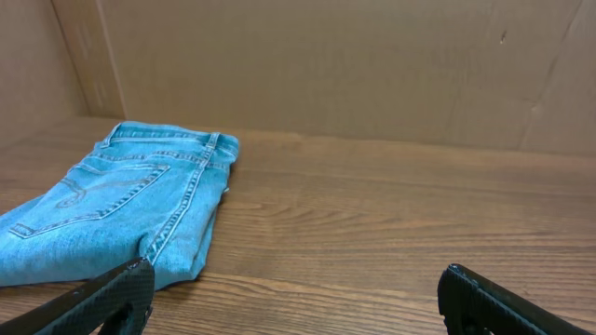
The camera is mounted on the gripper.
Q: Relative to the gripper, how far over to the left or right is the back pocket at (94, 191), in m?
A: That's 0.223 meters to the left.
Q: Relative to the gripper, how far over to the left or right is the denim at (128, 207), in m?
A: That's 0.174 meters to the left.
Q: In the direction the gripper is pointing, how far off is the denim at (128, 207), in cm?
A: Roughly 18.7 centimeters.
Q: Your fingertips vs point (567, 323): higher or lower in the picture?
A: In the picture, the fingertips appear higher than point (567, 323).
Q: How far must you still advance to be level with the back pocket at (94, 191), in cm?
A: Roughly 21.2 centimeters.
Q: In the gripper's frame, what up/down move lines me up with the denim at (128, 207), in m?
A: It's 0.100 meters down in the gripper's frame.
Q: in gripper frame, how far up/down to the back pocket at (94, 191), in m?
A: Shift 0.095 meters down.
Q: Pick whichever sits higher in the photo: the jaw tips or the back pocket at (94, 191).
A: In the photo, the back pocket at (94, 191) appears higher than the jaw tips.
